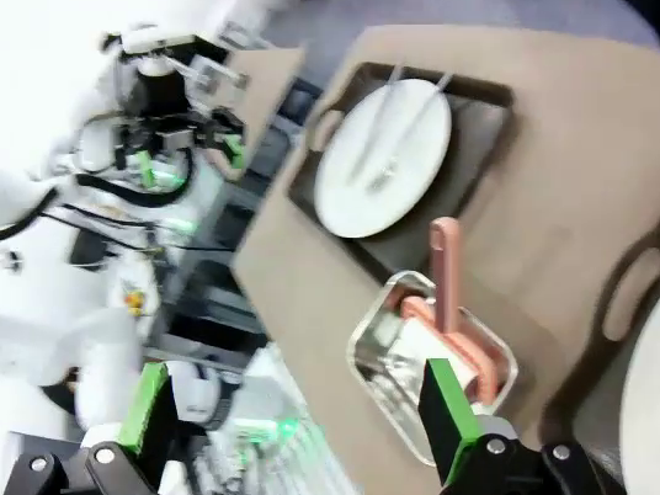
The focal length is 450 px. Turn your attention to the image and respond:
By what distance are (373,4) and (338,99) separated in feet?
8.416

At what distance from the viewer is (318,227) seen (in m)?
0.729

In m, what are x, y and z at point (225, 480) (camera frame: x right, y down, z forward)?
(-0.236, 0.540, 0.909)

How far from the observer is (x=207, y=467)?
986mm

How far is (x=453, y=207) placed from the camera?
1.684 ft

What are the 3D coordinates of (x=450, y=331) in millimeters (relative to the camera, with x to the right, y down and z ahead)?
(110, 76, 391)

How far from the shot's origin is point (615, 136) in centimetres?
37.1

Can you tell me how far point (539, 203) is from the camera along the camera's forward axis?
0.423 meters

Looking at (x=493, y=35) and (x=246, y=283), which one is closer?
(x=493, y=35)

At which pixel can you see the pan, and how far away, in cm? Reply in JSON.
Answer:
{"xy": [379, 360], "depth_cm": 49.6}

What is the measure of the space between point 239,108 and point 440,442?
86.66 inches

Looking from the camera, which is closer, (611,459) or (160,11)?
(611,459)

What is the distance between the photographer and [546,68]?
464mm

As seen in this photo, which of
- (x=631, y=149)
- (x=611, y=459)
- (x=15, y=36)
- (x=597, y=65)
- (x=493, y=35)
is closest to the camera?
(x=611, y=459)

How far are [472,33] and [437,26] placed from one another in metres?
0.096

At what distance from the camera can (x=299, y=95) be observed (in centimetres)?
176.7

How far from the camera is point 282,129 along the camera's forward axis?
1.780 m

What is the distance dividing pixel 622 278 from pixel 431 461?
0.224 metres
